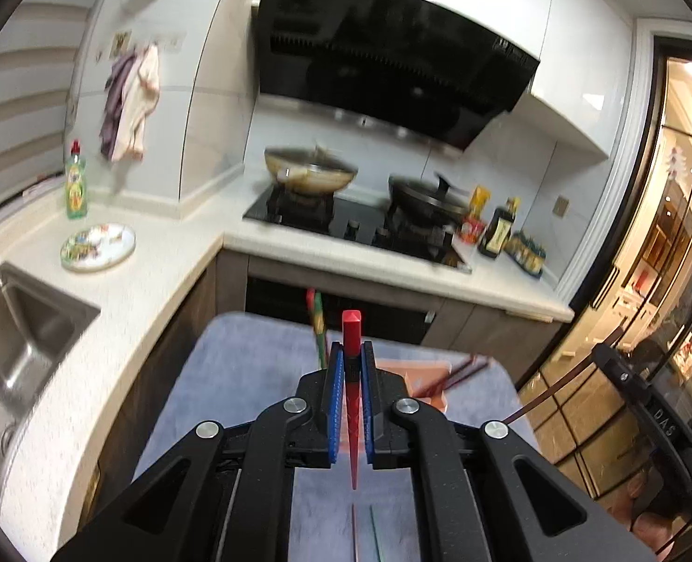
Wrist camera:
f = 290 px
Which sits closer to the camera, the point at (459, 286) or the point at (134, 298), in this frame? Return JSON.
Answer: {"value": "point at (134, 298)"}
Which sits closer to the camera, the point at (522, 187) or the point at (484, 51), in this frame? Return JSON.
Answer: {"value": "point at (484, 51)"}
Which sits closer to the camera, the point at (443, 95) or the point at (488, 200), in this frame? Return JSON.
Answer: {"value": "point at (443, 95)"}
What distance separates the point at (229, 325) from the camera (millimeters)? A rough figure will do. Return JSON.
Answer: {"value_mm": 538}
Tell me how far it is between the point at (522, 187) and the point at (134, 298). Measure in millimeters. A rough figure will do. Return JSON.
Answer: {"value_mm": 1602}
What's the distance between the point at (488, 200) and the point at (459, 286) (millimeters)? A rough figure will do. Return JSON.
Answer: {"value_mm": 706}
